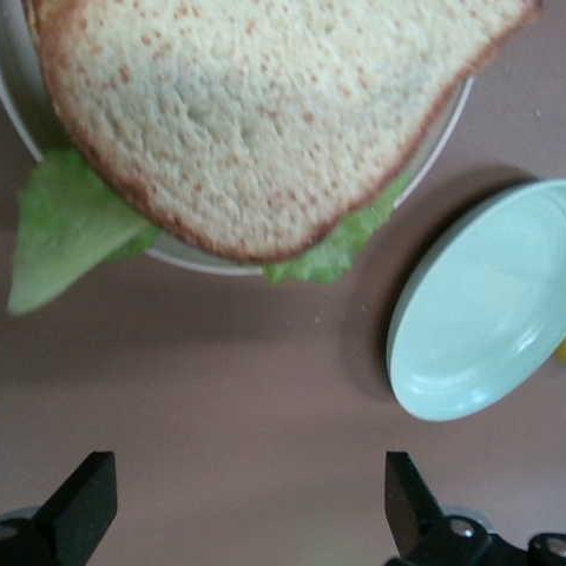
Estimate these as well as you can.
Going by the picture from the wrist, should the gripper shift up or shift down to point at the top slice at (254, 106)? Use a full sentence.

Judging by the wrist camera, the tool tip reaches alignment with the top slice at (254, 106) by moving up.

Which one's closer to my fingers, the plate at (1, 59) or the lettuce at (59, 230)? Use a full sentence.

Looking at the plate at (1, 59) and the lettuce at (59, 230), the one closer to the robot's fingers is the lettuce.

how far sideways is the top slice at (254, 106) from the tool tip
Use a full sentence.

The horizontal offset in the image from the tool tip to the top slice at (254, 106) is 0.003 metres to the right.

